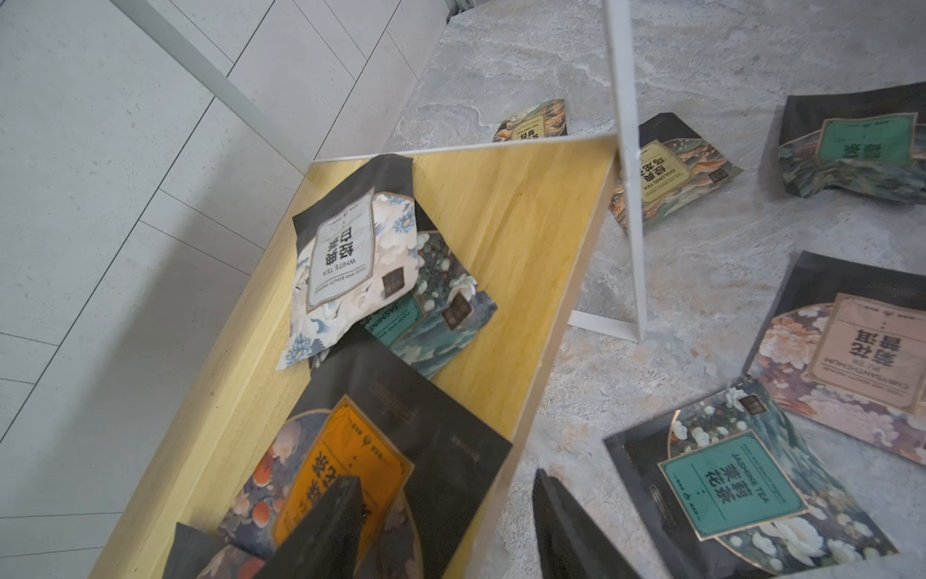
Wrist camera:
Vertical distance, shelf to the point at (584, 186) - 0 centimeters
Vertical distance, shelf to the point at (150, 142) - 5 centimeters
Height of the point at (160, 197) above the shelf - 2 centimeters
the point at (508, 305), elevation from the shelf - 0 centimeters
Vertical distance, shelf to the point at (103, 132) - 8 centimeters
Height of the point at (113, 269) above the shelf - 2 centimeters
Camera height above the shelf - 8 centimeters
